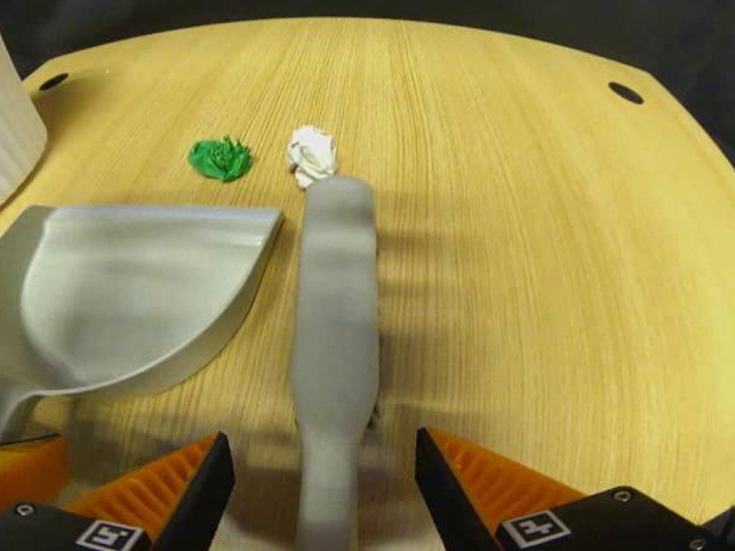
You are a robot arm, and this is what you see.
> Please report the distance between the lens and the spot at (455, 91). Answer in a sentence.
The spot at (455, 91) sits 13.1 in from the camera.
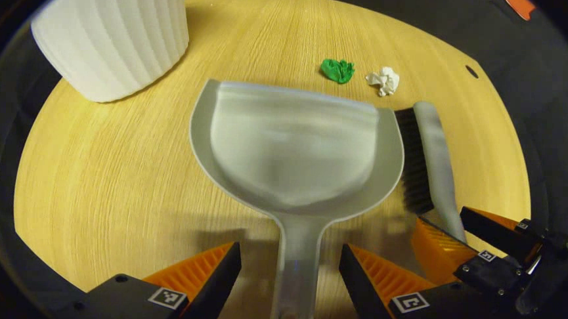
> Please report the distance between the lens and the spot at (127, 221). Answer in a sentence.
The spot at (127, 221) sits 6.2 in from the camera.
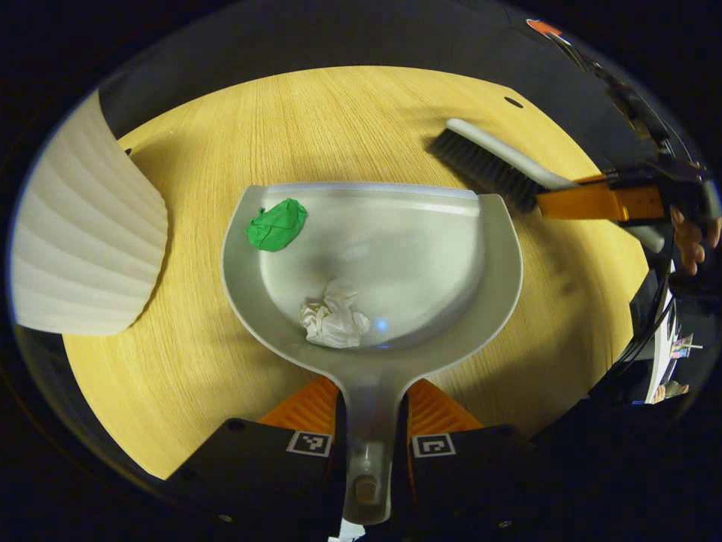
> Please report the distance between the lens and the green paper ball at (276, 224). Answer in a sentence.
The green paper ball at (276, 224) sits 6.0 in from the camera.
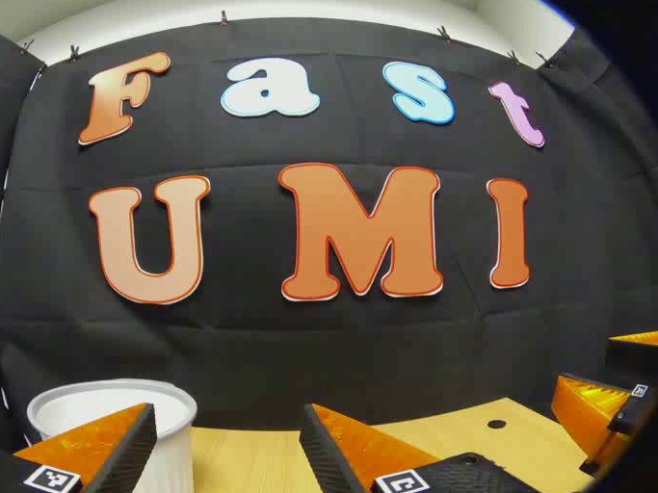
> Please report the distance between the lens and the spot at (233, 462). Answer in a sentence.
The spot at (233, 462) sits 16.1 in from the camera.
